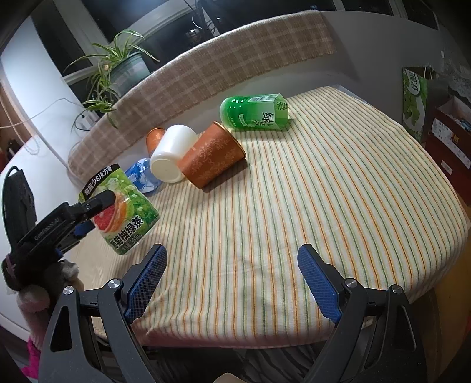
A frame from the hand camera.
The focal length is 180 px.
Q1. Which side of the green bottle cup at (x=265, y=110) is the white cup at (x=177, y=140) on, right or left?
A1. Left.

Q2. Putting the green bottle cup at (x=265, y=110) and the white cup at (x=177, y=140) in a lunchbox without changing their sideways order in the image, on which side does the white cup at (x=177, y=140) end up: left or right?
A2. Left.

